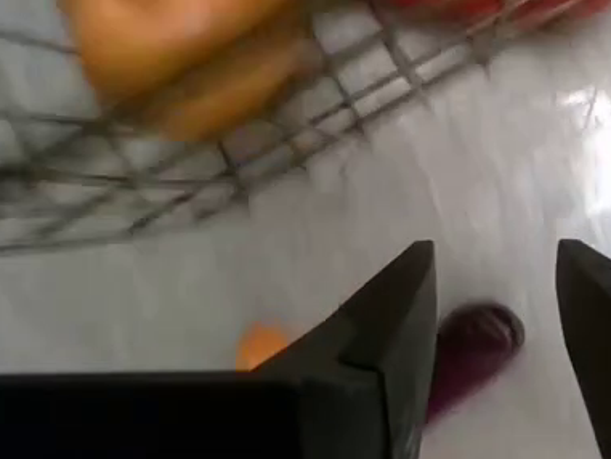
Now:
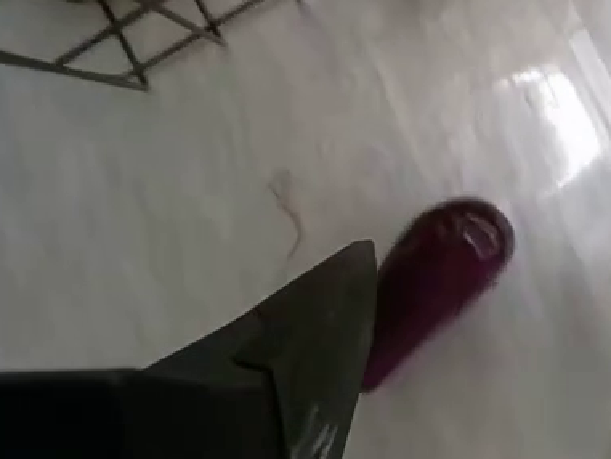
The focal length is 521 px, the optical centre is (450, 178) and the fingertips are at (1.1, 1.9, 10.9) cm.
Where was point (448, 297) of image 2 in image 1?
[472, 378]
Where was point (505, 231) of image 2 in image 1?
[517, 329]
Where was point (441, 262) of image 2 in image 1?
[468, 352]
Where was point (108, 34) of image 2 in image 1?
[224, 175]
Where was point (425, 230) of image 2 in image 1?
[454, 331]
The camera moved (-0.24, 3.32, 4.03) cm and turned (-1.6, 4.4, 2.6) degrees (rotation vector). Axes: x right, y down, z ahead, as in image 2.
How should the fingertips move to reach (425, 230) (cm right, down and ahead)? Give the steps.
In image 1: (454, 331)
Lens distortion: small
Without the rotation = (454, 331) rotated by (1.6, -4.4, -2.6) degrees = (421, 316)
Shift in y = 316 - 230 = 86 px
Pixels from centre = 316 - 178 = 138 px
Depth = (focal length * move down - pixels from centre * move ahead) / shift = (521 * 3.32 - 138 * 4.03) / 86 = (1729.72 - 556.14) / 86 = 1173.58 / 86 = 13.6 cm
Right of the camera = (x - centre x) * depth / focal length = (425 - 450) * 13.6 / 521 = -0.7 cm
Down from the camera = (y - centre y) * depth / focal length = (230 - 178) * 13.6 / 521 = 1.4 cm
Offset = (right, down, depth) - fingertips = (-0.7, 1.4, 13.6) - (1.1, 1.9, 10.9) = (-1.8, -0.5, 2.7) cm
Between the fingers? no
